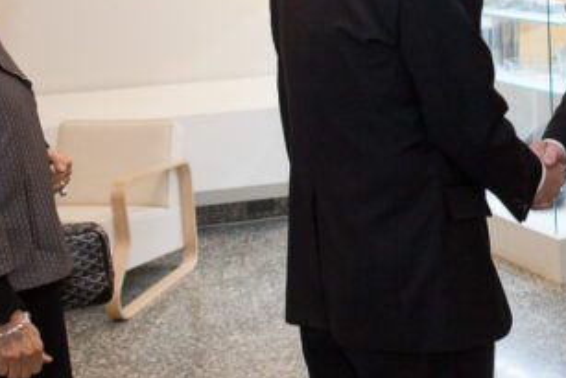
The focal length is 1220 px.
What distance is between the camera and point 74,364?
16.0 ft

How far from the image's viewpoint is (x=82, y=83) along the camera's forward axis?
7.77 metres

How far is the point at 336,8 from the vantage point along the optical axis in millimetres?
1971

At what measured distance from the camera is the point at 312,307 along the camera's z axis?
2209 millimetres

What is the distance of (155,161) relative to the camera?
235 inches

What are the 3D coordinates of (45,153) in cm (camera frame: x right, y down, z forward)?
(-48, -7, 255)

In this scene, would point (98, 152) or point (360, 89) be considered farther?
point (98, 152)

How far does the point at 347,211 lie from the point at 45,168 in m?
0.75

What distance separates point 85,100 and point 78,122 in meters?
1.31

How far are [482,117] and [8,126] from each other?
968mm

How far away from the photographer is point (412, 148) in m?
2.00

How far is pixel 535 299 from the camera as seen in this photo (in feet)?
16.5

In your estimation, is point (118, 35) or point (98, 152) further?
point (118, 35)

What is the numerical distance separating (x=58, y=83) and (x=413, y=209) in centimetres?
597

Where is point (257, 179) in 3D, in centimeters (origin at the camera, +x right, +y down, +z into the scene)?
(-14, -5, 675)

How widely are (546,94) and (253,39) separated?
3014mm

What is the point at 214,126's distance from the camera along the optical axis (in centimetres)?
669

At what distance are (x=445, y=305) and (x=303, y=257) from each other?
290mm

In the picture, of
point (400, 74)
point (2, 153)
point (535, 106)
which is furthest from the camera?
point (535, 106)

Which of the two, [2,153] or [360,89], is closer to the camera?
[360,89]

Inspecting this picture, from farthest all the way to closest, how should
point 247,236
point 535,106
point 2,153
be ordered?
point 247,236, point 535,106, point 2,153

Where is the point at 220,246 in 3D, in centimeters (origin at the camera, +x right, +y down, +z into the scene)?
(-33, 30, 657)

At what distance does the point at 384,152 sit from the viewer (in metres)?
2.00
